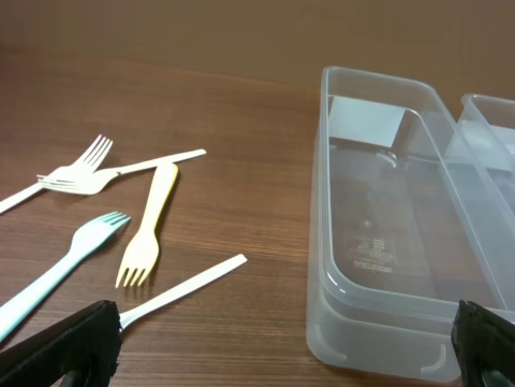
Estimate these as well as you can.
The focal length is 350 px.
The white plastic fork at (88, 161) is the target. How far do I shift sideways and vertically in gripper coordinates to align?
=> 8.1 inches left, 2.2 inches down.
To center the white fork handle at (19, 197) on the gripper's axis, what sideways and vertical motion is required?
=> 9.5 inches left, 2.7 inches down.
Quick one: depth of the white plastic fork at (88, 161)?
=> 14.1 inches.
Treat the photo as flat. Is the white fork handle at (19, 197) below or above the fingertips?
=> Above.
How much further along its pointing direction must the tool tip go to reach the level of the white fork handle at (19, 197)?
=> 8.2 inches.
